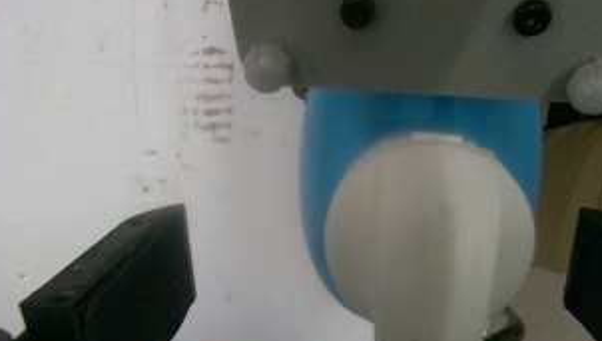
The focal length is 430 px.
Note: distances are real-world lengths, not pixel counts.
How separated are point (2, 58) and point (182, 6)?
0.152 m

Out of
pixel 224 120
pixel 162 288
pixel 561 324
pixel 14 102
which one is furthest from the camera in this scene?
pixel 561 324

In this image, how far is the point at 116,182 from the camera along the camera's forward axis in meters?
0.369

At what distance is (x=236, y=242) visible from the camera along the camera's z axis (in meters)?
0.364

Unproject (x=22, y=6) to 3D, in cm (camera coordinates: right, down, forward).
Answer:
(-21.0, -12.3, 35.1)

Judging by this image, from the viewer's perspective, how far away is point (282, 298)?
14.49 inches

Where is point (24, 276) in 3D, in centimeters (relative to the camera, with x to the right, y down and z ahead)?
(-24.6, 9.5, 40.0)

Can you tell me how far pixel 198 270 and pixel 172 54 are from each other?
0.577ft

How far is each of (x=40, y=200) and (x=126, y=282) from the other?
0.361m

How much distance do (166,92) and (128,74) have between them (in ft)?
0.105

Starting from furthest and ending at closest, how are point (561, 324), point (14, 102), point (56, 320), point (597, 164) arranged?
1. point (561, 324)
2. point (597, 164)
3. point (14, 102)
4. point (56, 320)

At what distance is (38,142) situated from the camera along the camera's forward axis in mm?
372

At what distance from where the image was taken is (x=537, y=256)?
17.70 inches

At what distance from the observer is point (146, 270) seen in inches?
3.24

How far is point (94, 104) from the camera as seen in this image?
358 millimetres

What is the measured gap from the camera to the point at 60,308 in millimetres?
64

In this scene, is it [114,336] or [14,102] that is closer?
[114,336]

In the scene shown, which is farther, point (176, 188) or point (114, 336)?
point (176, 188)

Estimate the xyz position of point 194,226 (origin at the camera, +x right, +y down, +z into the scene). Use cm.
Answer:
(-8.8, 4.7, 36.7)

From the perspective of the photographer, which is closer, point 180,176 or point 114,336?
point 114,336

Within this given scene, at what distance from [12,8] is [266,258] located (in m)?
0.272

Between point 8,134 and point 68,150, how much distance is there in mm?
51

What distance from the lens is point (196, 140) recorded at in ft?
1.153
